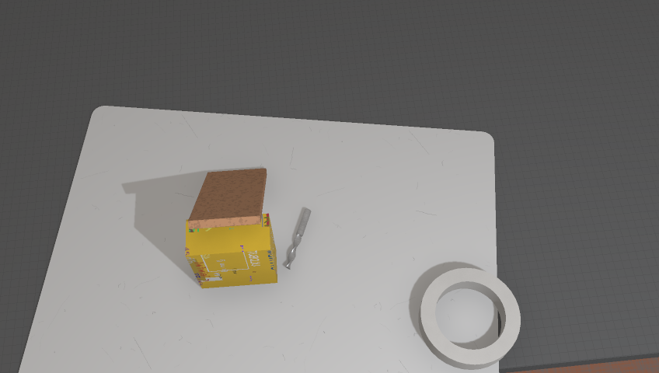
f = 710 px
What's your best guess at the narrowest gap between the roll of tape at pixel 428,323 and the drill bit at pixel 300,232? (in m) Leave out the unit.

0.152

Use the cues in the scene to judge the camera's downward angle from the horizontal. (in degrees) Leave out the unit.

63

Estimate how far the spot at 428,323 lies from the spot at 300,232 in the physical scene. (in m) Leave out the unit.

0.182

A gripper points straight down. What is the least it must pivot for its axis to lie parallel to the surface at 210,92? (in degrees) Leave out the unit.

90

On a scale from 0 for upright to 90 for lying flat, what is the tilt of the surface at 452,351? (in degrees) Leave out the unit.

90

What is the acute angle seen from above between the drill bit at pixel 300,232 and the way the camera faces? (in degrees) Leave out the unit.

18

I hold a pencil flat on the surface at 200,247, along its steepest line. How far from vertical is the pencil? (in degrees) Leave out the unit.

90

